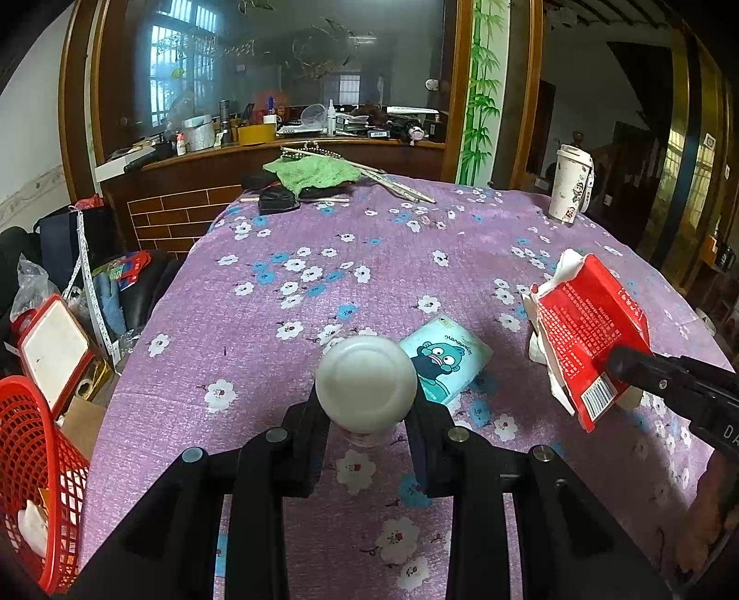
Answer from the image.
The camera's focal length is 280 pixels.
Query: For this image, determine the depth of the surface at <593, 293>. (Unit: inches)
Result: The surface at <593, 293> sits about 4.8 inches away.
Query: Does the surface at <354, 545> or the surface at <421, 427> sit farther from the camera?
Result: The surface at <354, 545> is further.
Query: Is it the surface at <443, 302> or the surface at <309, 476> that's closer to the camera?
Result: The surface at <309, 476> is nearer.
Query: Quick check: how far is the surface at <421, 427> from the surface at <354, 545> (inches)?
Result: Roughly 3.5 inches in a straight line.
